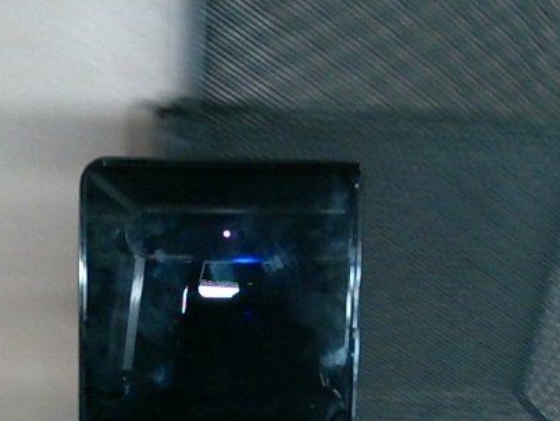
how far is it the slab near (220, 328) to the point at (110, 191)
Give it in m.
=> 0.042 m
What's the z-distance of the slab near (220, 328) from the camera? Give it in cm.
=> 12.7 cm
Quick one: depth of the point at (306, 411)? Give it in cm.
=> 12.6 cm
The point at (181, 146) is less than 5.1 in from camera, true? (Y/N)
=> N
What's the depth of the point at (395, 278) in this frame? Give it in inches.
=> 13.6 in
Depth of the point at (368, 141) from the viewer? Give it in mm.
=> 322 mm
